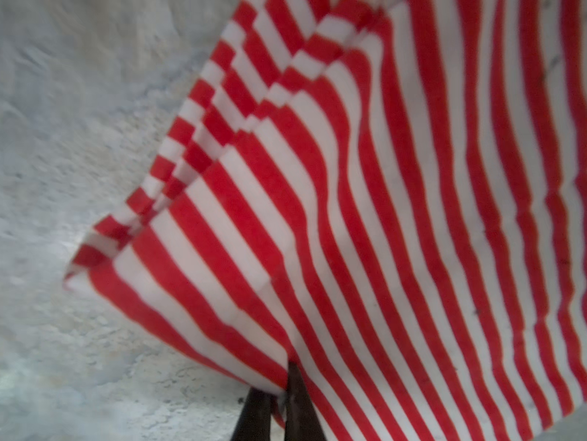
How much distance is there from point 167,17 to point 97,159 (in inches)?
1.53

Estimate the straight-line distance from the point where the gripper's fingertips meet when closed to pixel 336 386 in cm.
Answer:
2.8

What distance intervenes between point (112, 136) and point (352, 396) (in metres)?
0.122

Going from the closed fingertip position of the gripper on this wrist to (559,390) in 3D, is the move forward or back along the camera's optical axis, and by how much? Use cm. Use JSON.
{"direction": "forward", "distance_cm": 2.2}

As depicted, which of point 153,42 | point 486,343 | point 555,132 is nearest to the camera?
point 153,42

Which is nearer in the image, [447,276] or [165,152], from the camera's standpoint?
[165,152]

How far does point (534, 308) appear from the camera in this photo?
0.103 m

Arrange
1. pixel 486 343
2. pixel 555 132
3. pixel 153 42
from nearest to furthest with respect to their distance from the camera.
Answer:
1. pixel 153 42
2. pixel 555 132
3. pixel 486 343

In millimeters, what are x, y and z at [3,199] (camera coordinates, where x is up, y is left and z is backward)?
(6, 82, -63)

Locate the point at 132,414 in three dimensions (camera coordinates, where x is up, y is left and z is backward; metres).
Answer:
(-0.071, 0.063, -0.088)

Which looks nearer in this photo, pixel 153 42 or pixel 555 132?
pixel 153 42

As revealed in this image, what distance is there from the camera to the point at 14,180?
6.2 cm

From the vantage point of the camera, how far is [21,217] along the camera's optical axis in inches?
2.54

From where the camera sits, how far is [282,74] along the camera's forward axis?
6.7 centimetres

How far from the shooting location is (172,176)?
2.58 inches

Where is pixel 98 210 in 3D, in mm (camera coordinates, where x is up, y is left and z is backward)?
(3, 58, -68)

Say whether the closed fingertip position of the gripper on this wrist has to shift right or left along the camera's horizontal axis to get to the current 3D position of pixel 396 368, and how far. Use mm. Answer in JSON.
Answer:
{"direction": "right", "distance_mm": 51}

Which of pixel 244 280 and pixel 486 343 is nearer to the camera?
pixel 244 280

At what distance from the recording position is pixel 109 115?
0.063 metres

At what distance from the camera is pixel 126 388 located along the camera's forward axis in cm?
8.4

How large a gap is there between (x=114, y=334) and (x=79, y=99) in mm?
69

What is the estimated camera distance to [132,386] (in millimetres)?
85

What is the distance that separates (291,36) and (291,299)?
72 millimetres

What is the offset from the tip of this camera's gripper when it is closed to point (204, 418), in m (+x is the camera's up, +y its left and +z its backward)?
(-0.020, 0.028, -0.004)

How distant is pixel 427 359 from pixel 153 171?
0.121m

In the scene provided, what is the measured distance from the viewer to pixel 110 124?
0.064 meters
